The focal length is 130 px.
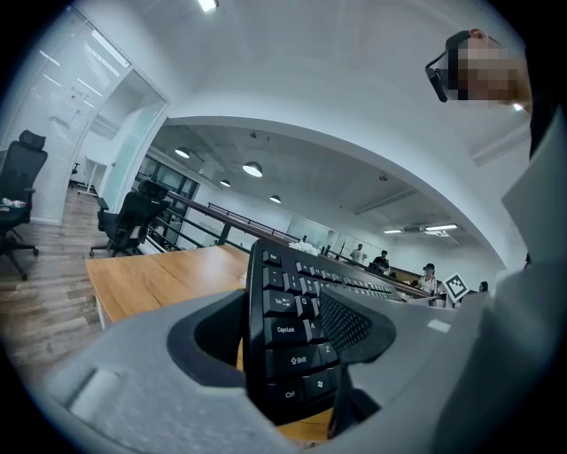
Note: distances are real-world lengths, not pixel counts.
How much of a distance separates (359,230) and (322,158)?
13.356ft

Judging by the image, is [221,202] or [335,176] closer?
[335,176]

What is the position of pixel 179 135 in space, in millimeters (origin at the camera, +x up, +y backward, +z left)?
(2865, -3127, 3284)

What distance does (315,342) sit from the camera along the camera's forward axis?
0.08 meters

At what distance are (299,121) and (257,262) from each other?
1.60 meters

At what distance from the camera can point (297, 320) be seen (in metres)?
0.09

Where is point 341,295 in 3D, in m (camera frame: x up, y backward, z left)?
(-0.044, -0.073, -0.037)

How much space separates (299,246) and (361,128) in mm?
1491

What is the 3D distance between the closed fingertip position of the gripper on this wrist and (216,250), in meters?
0.90

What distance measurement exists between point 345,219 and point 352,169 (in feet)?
9.61

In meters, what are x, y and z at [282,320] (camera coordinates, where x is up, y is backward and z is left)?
(-0.069, -0.084, 0.000)

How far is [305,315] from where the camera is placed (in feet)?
0.30

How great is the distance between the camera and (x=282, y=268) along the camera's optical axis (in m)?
0.11

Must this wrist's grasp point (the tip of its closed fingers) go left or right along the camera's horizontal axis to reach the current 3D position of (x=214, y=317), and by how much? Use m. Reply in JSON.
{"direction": "left", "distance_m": 0.042}

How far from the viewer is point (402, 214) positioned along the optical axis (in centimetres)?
394.0

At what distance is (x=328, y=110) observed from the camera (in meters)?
1.20

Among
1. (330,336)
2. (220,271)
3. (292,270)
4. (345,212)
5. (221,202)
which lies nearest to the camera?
(330,336)

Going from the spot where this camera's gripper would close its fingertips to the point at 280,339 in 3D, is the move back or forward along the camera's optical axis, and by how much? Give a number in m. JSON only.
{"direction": "back", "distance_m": 0.037}

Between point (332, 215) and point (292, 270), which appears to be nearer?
point (292, 270)

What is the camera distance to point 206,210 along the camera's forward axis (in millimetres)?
1309

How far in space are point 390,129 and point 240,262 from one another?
6.780 feet

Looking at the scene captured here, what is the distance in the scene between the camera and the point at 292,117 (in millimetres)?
1231

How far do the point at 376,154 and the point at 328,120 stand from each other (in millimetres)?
635

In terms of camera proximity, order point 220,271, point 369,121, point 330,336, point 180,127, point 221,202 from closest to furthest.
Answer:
point 330,336 → point 220,271 → point 369,121 → point 180,127 → point 221,202

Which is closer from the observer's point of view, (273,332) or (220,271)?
(273,332)

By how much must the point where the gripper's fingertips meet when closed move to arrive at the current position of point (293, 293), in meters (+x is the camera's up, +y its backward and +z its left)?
(-0.002, 0.011, -0.001)

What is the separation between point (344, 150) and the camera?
1285 millimetres
